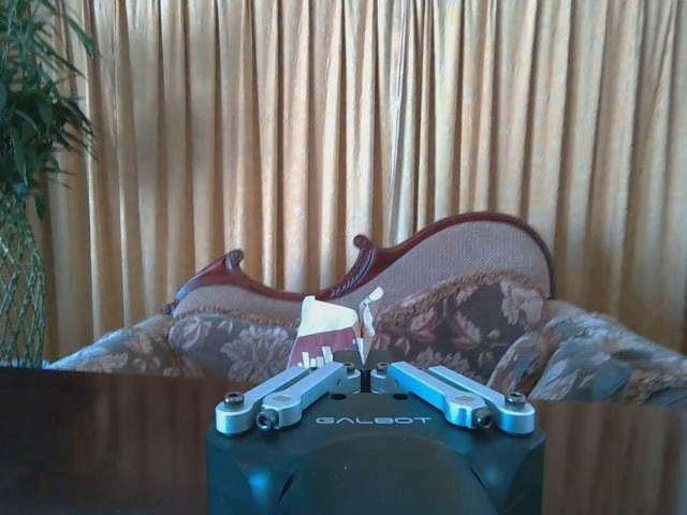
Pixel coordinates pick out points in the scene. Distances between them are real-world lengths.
(1) How far is the spot at (x=644, y=309) located from the spot at (x=193, y=172)? A rough figure will do. Spell it out.
Solution: two hundred sixty-two centimetres
(2) Of the spot at (x=322, y=58) and the spot at (x=599, y=365), which one is farther from the camera?
Solution: the spot at (x=322, y=58)
(3) Report the depth value at the spot at (x=193, y=172). A rough figure will do. Spell it out.
Solution: two hundred forty-one centimetres
(4) Distance from camera to the spot at (x=129, y=287): does it exceed 100 centimetres?
Solution: yes
(5) In this picture, how far from the camera is the spot at (x=407, y=189)? A rough figure will do. Spell it out.
Solution: two hundred thirty centimetres
(6) depth from camera for the spot at (x=90, y=323)
A rough figure will do. Spell it out.
Solution: two hundred fifty-five centimetres
